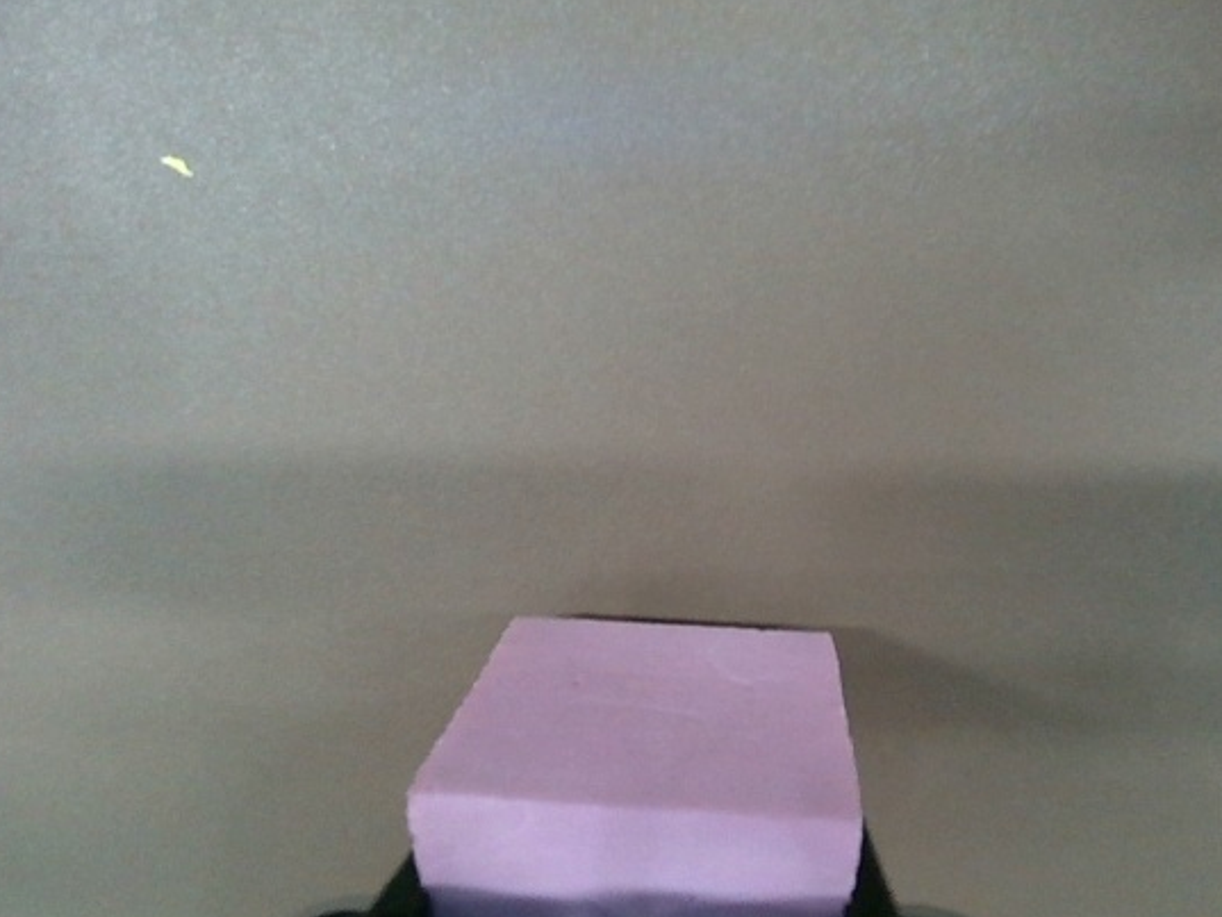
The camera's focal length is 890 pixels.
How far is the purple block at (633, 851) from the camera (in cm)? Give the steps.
True span ≈ 6.1 cm
Edges: (415, 851), (856, 851)
Apparent span = 856 − 415 = 441 px
Depth = focal length × true span ÷ apparent span = 890 × 6.1 ÷ 441 = 12.3 cm
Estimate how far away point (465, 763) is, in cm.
12.6
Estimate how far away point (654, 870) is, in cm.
12.2
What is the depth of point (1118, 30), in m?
0.15
